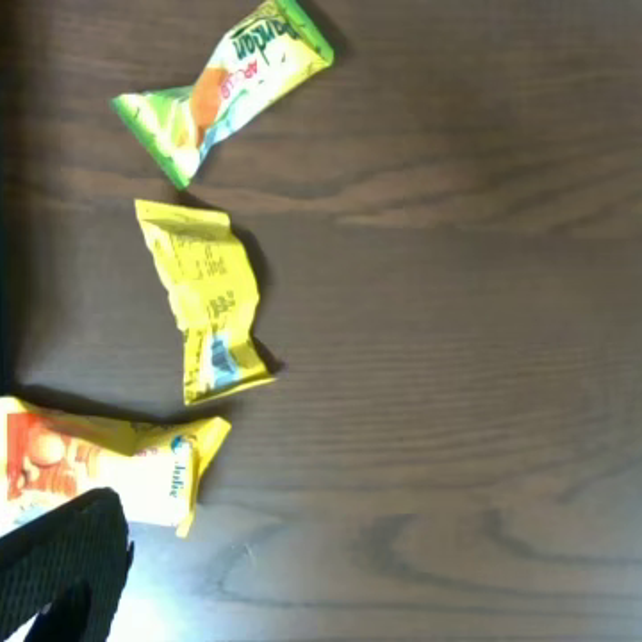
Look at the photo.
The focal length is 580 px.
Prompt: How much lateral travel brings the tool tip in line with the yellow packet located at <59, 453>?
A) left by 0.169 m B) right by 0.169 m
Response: A

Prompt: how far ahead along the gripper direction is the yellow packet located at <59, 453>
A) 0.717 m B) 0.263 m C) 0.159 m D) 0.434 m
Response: C

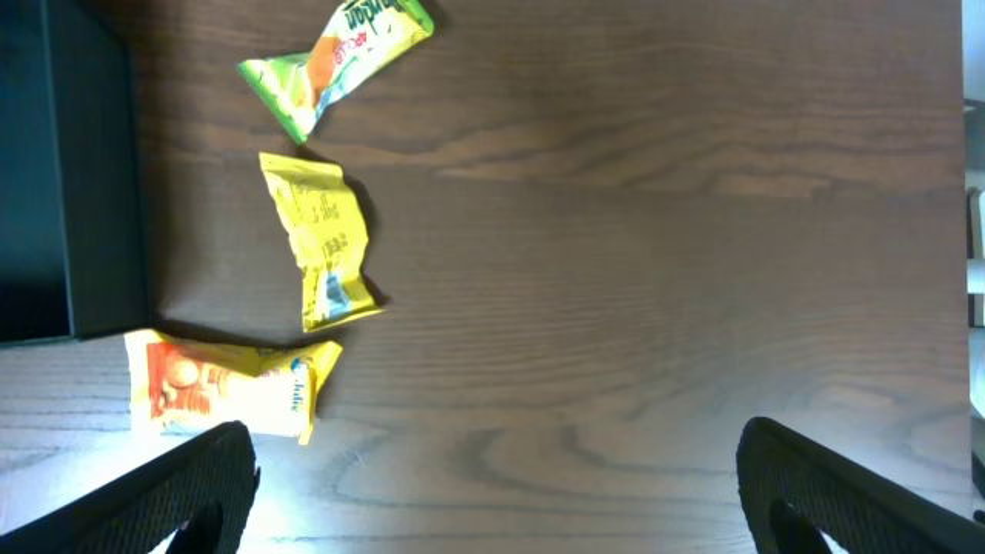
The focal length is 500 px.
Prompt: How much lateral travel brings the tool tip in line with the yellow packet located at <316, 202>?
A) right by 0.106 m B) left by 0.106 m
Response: B

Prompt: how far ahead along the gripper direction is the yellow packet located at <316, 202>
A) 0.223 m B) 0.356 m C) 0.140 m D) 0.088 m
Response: A

